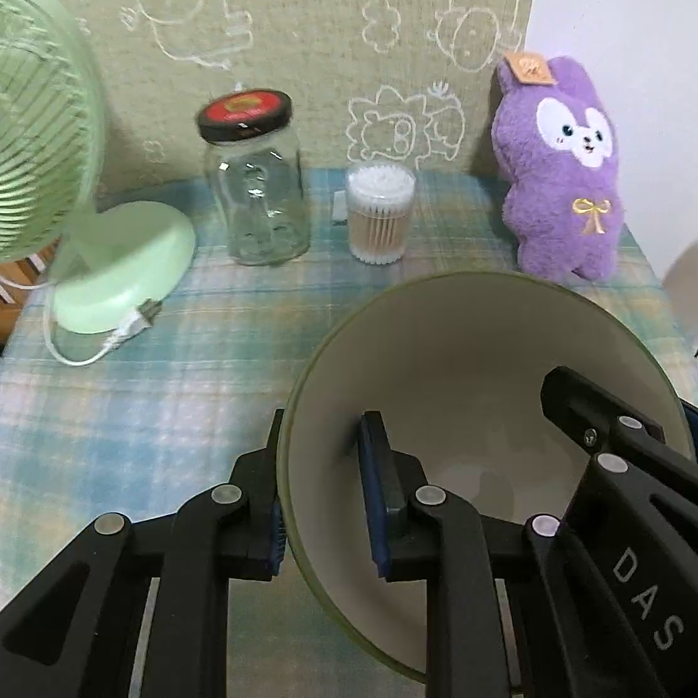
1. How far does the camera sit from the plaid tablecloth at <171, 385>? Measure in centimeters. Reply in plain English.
The depth of the plaid tablecloth at <171, 385> is 27.2 centimeters.
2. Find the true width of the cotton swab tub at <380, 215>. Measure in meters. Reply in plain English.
The cotton swab tub at <380, 215> is roughly 0.051 meters across.
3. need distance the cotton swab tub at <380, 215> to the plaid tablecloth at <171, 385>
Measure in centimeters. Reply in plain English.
The estimated distance from the plaid tablecloth at <171, 385> to the cotton swab tub at <380, 215> is 20.5 centimeters.
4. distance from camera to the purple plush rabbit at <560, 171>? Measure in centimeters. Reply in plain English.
In this image, the depth of the purple plush rabbit at <560, 171> is roughly 26.1 centimeters.
